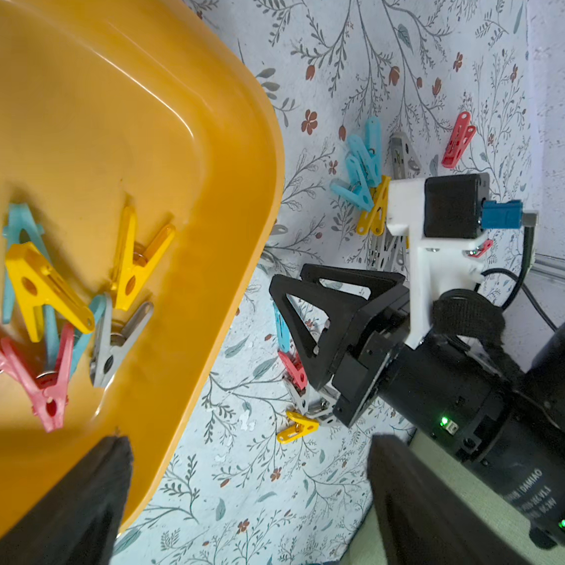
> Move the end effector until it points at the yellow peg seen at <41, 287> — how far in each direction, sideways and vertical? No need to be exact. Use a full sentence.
Pointing the fingers straight at the yellow peg seen at <41, 287> calls for a shift of 10 cm left and 1 cm up.
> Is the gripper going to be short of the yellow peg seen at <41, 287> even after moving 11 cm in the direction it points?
no
